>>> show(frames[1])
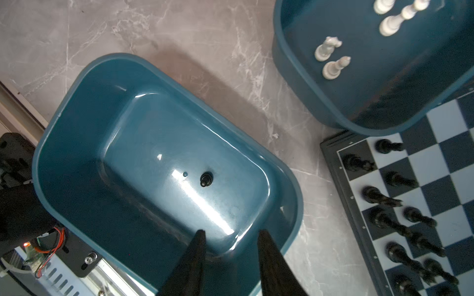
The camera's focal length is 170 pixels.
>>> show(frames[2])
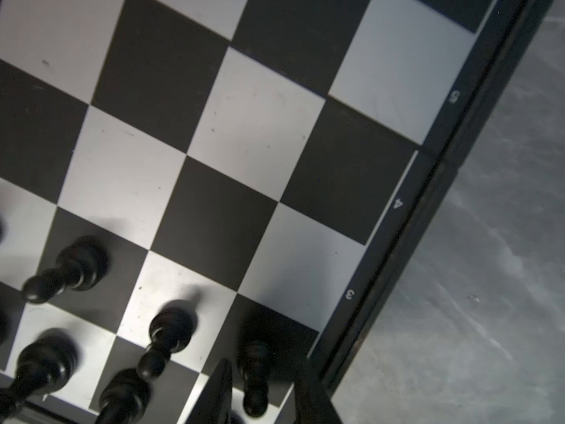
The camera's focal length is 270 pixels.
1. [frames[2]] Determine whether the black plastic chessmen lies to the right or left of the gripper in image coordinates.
Left
